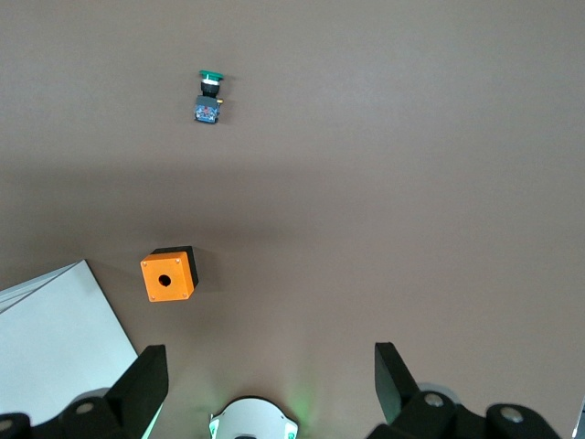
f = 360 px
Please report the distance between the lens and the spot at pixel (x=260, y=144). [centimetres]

60.4 centimetres

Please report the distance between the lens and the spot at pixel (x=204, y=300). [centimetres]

69.0 centimetres

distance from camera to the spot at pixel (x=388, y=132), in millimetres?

591 millimetres

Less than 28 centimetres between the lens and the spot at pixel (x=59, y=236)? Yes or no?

no

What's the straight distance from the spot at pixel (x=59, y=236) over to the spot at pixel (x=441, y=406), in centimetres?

74.2 centimetres

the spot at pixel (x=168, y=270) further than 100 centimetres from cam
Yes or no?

no

